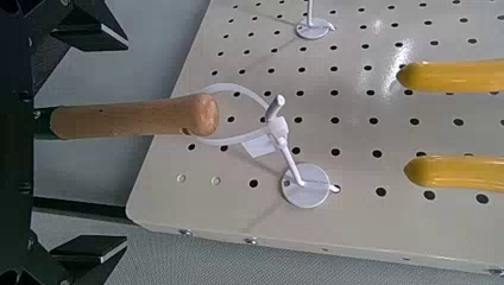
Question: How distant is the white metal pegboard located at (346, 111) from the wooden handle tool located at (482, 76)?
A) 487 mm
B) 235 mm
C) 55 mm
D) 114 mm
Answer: D

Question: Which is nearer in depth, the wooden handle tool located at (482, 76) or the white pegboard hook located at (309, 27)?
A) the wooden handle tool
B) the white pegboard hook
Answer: A

